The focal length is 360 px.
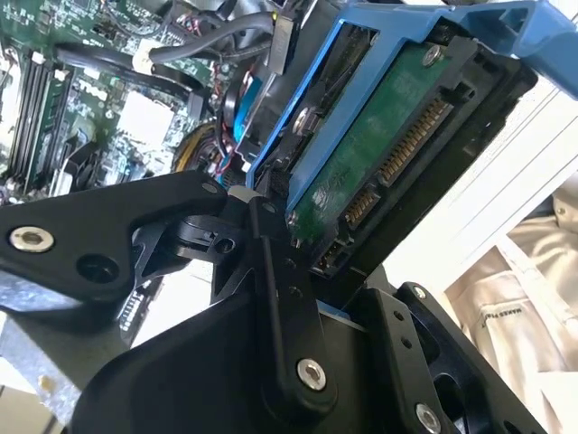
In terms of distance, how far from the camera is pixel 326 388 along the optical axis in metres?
0.063

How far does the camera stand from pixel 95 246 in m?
0.068

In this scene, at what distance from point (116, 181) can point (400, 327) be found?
1.234ft

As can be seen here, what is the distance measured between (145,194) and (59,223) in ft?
0.076

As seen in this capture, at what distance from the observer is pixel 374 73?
11.2cm

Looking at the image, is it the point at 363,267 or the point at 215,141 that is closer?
the point at 363,267

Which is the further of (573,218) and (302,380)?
(573,218)

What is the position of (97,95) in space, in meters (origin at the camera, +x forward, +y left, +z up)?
(0.344, 0.185, 0.117)

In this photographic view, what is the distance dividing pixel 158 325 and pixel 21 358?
26.5 cm

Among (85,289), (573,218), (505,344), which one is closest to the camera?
(85,289)

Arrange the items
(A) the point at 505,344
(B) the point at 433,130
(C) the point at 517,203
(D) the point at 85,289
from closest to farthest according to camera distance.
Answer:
(D) the point at 85,289, (B) the point at 433,130, (C) the point at 517,203, (A) the point at 505,344

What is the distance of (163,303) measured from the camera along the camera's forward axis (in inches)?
11.63

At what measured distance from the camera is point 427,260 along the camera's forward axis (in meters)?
0.481

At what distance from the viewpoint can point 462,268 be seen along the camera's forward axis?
491 millimetres

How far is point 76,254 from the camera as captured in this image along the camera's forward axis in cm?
6.5

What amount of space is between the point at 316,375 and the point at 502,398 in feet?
0.181

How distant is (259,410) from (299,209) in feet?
0.256

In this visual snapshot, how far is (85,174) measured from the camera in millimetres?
346

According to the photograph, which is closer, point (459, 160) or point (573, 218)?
point (459, 160)

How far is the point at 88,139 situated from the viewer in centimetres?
36.4

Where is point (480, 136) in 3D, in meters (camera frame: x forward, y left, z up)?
(0.084, -0.045, 0.019)

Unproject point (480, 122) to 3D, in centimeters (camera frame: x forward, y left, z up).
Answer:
(8.2, -4.5, 2.2)

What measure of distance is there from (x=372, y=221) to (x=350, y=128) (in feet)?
0.117
